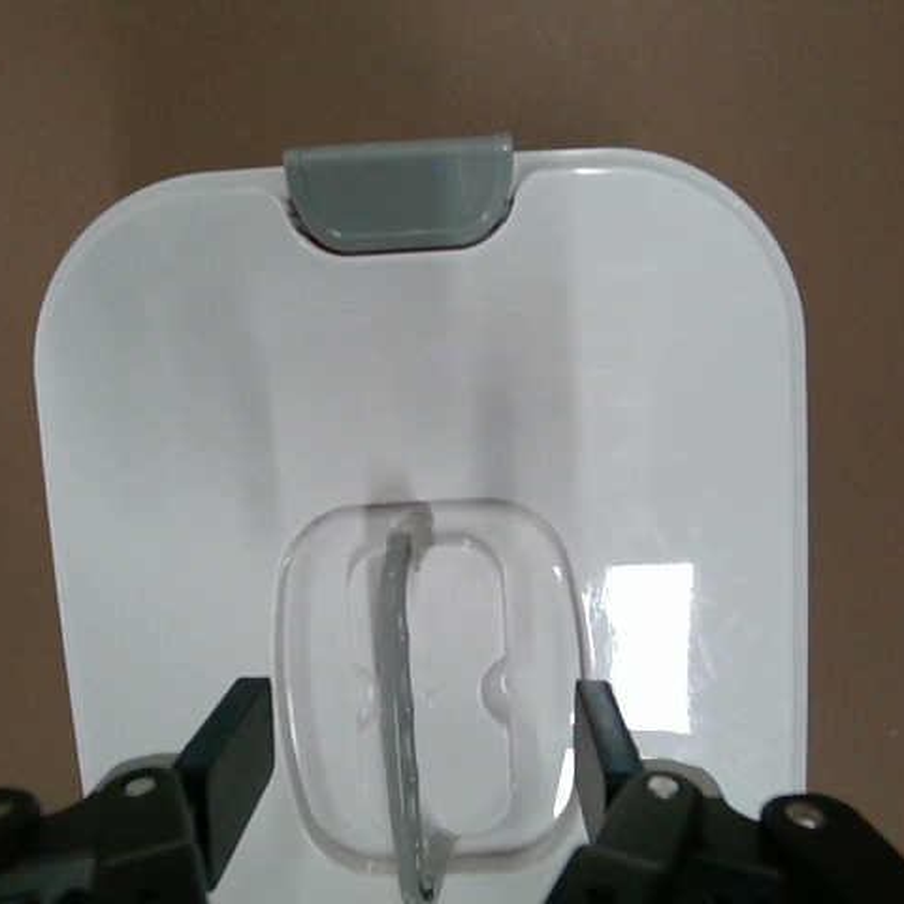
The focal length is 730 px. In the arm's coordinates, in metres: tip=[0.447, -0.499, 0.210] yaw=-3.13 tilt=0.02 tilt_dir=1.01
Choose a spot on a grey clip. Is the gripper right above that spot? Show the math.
Grey clip: at (402, 187)
Going straight down, the gripper lands at: (436, 641)
Gap right in the image ≈ -0.005 m
Gap up in the image ≈ 0.133 m
Image right, in the arm's axes = (cos(yaw), sin(yaw)) = (cos(-3.13), sin(-3.13)) = (-1.000, -0.012)
Image up, in the arm's axes = (-sin(yaw), cos(yaw)) = (0.012, -1.000)
Move = gap right * image right + gap up * image up = -0.005 * (-1.000, -0.012) + 0.133 * (0.012, -1.000) = (0.007, -0.133) m
Goal = tip + move = (0.447, -0.499) + (0.007, -0.133) = (0.454, -0.632) m
Length of the move = sqrt(0.007^2 + (-0.133)^2) = 0.133 m
Lined up (within 0.02 m)? 0.133 >= 0.02, so no
